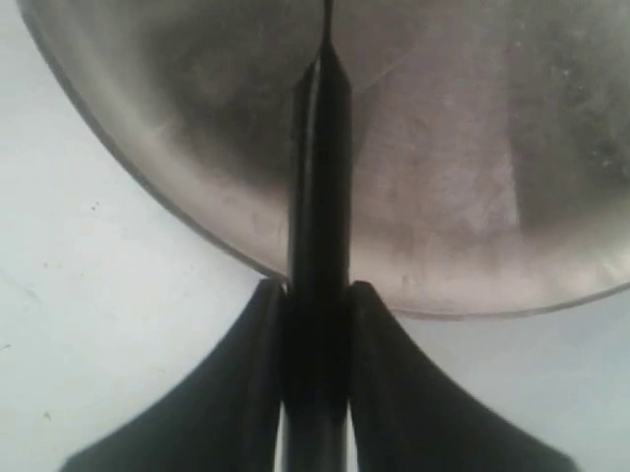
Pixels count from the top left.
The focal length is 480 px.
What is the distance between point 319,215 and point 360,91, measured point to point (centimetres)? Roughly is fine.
About 4 cm
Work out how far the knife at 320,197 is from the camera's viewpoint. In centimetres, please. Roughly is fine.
About 12 cm
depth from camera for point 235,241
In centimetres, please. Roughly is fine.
About 15 cm
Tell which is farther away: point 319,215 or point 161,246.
Point 161,246
